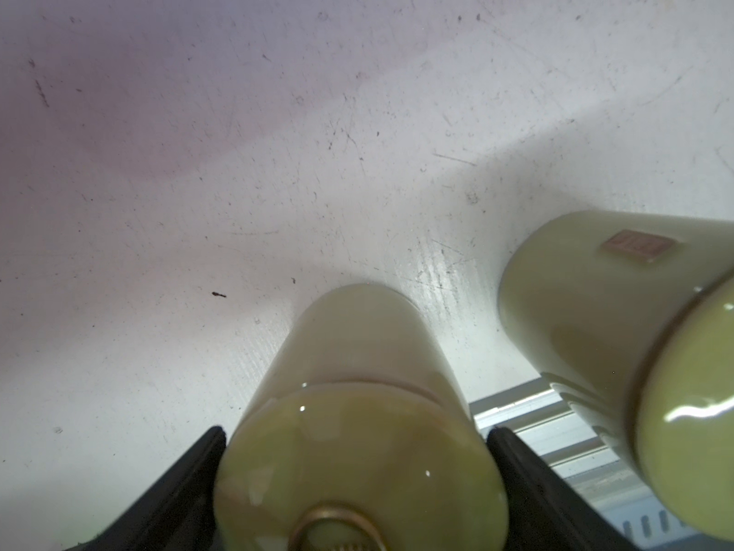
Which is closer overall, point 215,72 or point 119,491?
point 215,72

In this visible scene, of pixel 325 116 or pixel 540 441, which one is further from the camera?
pixel 540 441

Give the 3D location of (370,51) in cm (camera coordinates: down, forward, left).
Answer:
(-8.9, 13.0, -0.1)

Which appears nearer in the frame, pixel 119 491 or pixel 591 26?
pixel 591 26

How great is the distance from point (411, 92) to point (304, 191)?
0.206ft

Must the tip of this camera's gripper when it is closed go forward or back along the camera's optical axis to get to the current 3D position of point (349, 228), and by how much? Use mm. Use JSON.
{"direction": "forward", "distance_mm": 53}

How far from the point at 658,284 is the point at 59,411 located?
27.4 cm

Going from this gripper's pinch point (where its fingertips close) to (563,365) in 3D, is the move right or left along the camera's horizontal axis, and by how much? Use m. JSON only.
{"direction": "right", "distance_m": 0.072}

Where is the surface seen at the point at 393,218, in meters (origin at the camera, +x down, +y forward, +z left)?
(-0.026, 0.148, -0.012)

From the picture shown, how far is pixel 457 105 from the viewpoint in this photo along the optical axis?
0.137 metres

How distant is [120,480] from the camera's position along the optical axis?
181 millimetres

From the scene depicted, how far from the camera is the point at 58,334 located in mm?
157

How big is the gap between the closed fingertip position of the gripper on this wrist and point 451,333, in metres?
0.086

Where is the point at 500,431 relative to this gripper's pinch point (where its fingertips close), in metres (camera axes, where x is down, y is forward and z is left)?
(-0.006, -0.003, -0.043)

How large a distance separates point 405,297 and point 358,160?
0.066m

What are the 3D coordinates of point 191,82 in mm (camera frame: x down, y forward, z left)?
(-79, 130, 77)

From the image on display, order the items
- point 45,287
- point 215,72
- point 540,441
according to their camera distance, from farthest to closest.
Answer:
point 540,441 > point 45,287 > point 215,72

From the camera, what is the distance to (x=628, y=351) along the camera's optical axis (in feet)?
0.278

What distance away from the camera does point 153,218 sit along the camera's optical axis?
5.65 inches

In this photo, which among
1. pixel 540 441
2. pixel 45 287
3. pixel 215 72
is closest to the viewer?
pixel 215 72

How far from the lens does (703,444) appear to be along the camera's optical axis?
0.076 metres

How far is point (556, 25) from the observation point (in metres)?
0.131

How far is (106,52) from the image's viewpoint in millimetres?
126

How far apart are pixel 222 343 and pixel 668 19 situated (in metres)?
0.245

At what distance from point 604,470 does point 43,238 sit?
12.74 inches

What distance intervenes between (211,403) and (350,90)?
0.550 feet

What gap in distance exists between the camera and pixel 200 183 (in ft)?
0.461
